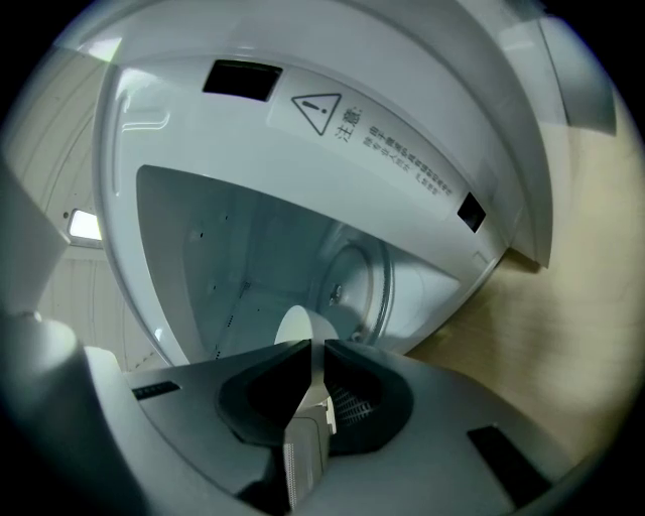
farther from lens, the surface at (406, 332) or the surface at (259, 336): the surface at (259, 336)
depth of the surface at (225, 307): 26.5 cm
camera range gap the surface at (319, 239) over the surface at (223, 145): 31.4 cm
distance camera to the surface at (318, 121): 3.3 cm
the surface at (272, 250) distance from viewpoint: 34.9 cm
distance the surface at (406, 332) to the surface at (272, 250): 31.1 cm
